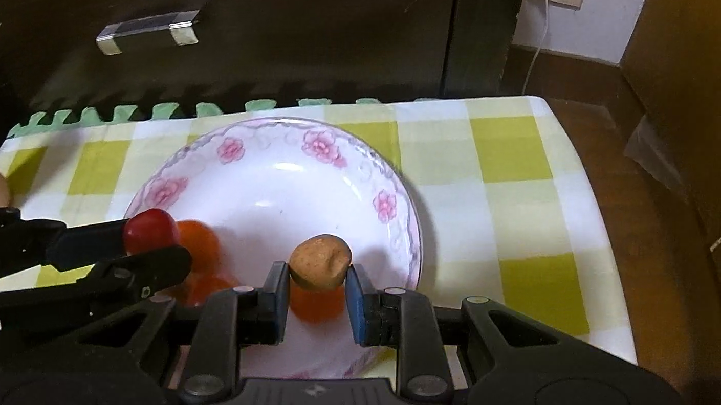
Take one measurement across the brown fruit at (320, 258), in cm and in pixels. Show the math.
Actual size ≈ 2.1 cm
Opposite edges: (320, 235), (320, 290)
Size in pixels = 290 - 235 = 55 px
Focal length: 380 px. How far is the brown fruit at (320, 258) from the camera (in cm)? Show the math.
Depth = focal length * actual size / size in pixels = 380 * 2.1 / 55 = 14.5 cm
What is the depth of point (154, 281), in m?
0.137
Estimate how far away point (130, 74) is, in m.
0.303
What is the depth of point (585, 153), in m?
0.605
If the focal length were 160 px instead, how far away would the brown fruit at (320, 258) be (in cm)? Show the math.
Depth = focal length * actual size / size in pixels = 160 * 2.1 / 55 = 6.1 cm
